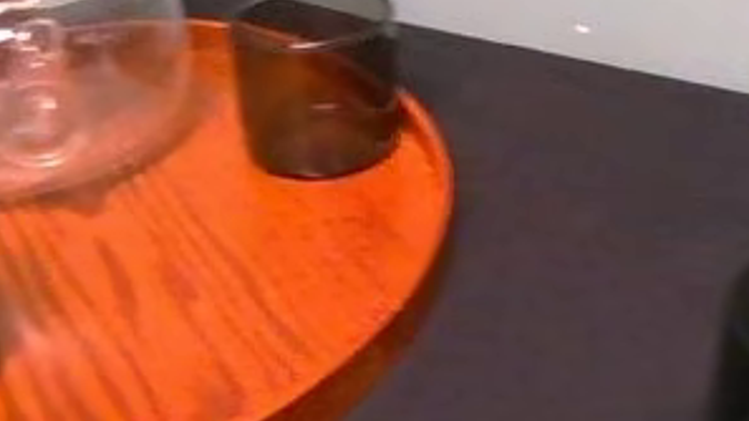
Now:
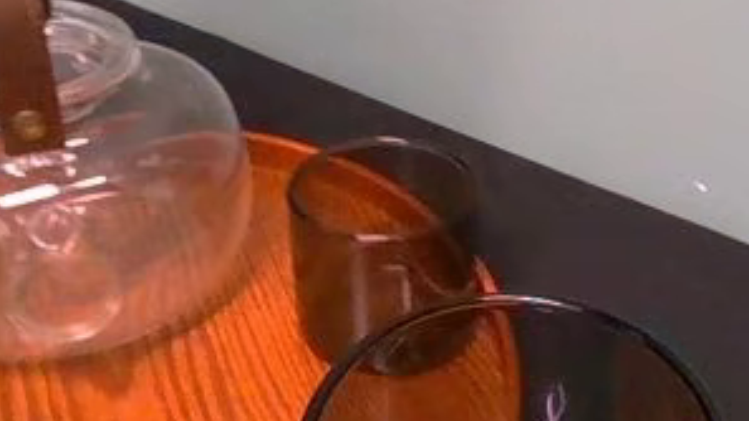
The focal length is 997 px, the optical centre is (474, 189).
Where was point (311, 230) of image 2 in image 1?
[254, 58]
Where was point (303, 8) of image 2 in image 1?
out of view
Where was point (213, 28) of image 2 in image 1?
out of view
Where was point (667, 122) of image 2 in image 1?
out of view
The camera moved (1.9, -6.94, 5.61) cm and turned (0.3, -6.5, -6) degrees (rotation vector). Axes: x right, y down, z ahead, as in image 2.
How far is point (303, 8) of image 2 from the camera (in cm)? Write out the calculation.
Match in image 1: out of view, so can't triangulate
Estimated depth ~ 56.4 cm
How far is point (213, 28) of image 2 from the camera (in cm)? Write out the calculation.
Match in image 1: out of view, so can't triangulate
Estimated depth ~ 62.3 cm
